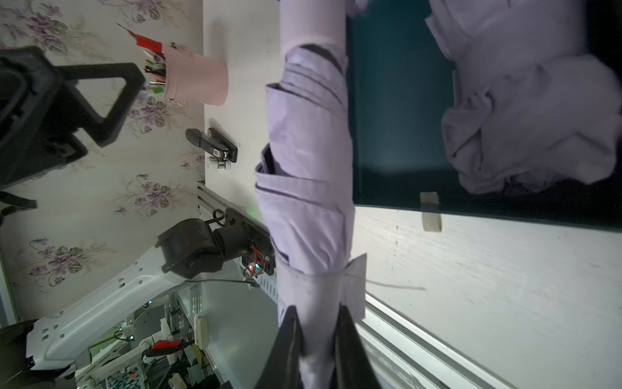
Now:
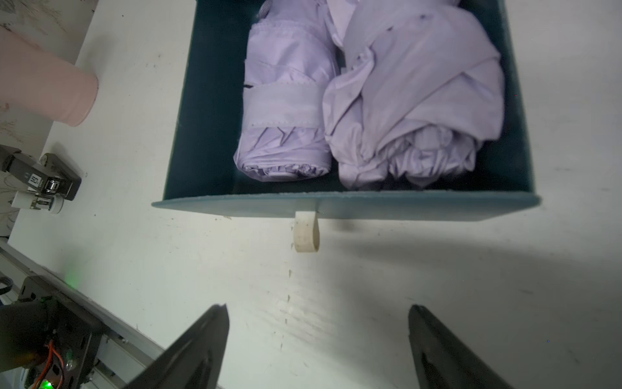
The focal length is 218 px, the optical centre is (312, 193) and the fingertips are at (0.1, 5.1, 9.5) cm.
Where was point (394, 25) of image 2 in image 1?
[511, 74]
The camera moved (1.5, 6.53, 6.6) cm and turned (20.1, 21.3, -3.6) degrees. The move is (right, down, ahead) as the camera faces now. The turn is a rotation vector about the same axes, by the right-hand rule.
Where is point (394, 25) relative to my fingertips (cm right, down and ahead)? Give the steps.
Match in image 1: (511, 74)
Lens distortion: small
Without the rotation = (511, 74) rotated by (-20.1, -21.3, 3.6) degrees = (388, 181)
Disparity in y = 181 - 25 = 156 px
Pixels from centre = 181 - 193 = -12 px
Depth = (focal length · move down - pixels from centre · move ahead) / disparity = (218 · 6.53 - (-12) · 6.6) / 156 = (1423.54 - (-79.2)) / 156 = 1502.74 / 156 = 9.6 cm
Right of the camera ≈ 3.6 cm
Down from the camera ≈ -6.9 cm
Offset = (right, down, depth) - fingertips = (3.6, -6.9, 9.6) - (0.1, 5.1, 9.5) = (3.5, -12.0, 0.1) cm
Between the fingers? no
